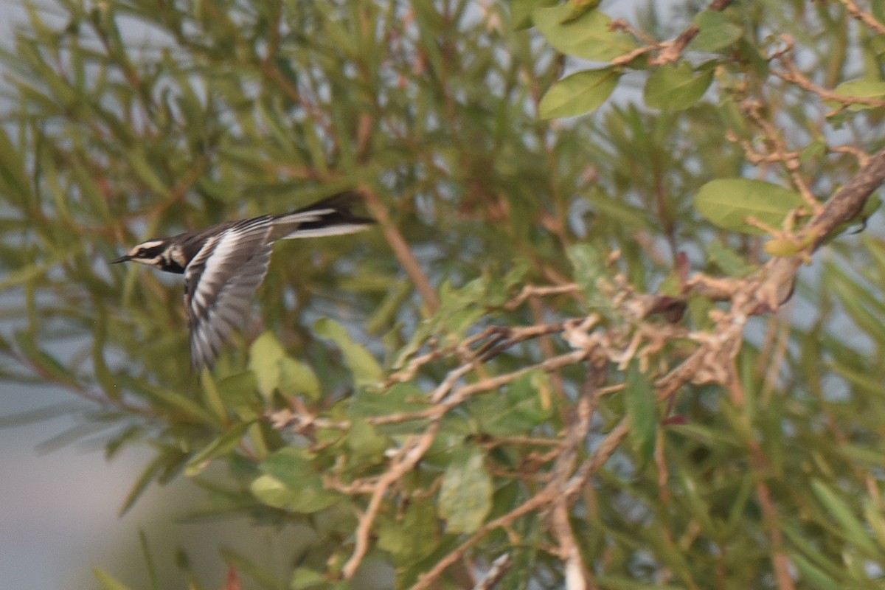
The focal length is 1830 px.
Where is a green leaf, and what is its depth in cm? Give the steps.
Pixel: (745, 203)
Opposite edges: (695, 203), (801, 204)
Span in the image = √((801 - 695)² + (204 - 203)²) = 106 px
Actual span ≈ 6.8 cm
Distance = focal length × actual span / span in the image = 1830 × 6.8 / 106 = 117.4 cm
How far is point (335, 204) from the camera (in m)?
1.757
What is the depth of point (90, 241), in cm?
174.1
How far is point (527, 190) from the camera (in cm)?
169.6
